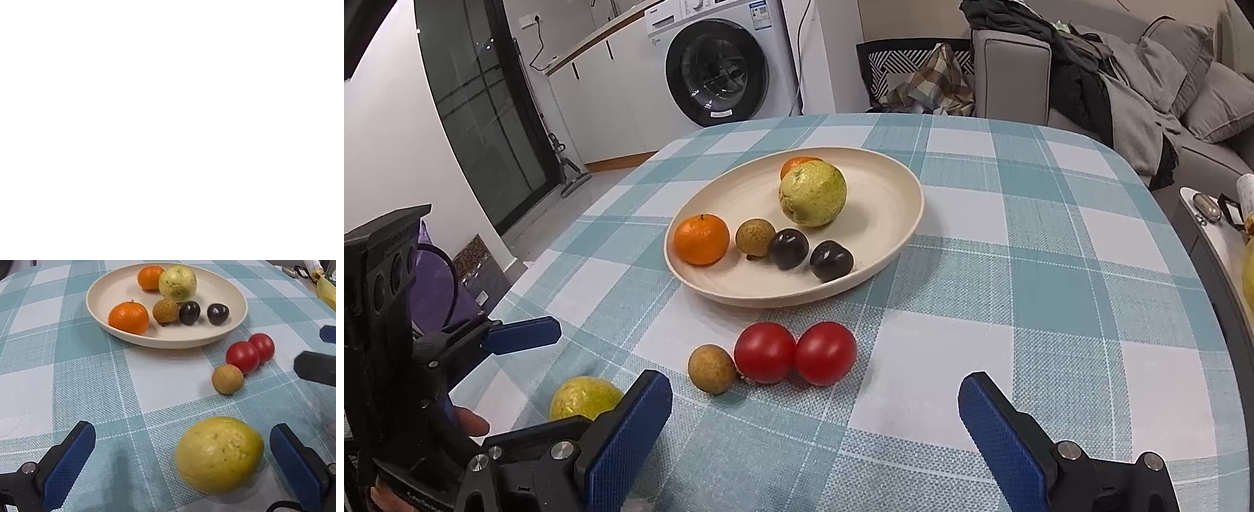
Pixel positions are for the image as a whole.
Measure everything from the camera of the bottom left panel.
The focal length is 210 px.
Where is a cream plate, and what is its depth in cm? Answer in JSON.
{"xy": [120, 285], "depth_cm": 27.9}
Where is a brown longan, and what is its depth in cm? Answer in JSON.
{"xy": [227, 379], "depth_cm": 16.4}
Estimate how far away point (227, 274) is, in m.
0.374
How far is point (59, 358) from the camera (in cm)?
18.5
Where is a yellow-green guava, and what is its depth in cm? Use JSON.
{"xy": [178, 283], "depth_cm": 23.0}
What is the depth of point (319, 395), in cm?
18.8
